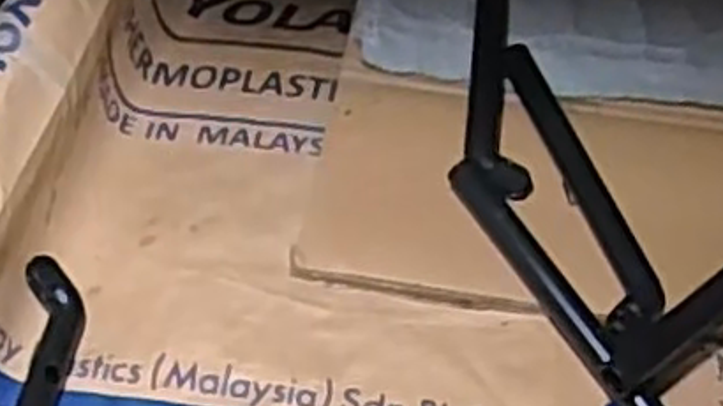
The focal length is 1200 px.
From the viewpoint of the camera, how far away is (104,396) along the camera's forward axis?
0.73 metres

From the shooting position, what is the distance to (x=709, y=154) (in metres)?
0.83

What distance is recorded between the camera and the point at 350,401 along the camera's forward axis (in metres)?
0.73

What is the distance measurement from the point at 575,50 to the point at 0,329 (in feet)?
1.47

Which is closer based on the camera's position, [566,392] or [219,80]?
[566,392]

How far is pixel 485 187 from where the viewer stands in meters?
0.80

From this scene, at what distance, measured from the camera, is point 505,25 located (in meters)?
0.89

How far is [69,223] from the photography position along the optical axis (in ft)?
2.63

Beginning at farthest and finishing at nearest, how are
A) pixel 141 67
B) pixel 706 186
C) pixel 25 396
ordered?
1. pixel 141 67
2. pixel 706 186
3. pixel 25 396

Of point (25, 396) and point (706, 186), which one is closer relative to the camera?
point (25, 396)

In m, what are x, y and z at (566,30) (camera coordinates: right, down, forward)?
(0.151, -0.125, 0.889)

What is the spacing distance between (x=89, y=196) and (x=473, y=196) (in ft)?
0.86

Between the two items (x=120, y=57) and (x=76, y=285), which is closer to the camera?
(x=76, y=285)

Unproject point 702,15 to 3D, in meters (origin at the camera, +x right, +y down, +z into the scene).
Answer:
(0.250, -0.137, 0.890)

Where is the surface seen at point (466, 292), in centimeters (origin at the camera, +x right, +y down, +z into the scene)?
(6.7, 5.7, 76.4)

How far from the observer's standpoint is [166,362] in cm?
74.3

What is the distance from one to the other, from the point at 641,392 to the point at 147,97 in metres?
0.41

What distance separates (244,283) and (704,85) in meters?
0.36

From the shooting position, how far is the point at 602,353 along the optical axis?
72.1 centimetres

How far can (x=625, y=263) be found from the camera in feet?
2.53

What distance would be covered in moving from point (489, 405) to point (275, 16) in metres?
0.38

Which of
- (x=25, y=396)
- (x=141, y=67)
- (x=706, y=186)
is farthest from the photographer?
(x=141, y=67)

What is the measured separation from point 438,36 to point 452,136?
0.294 ft
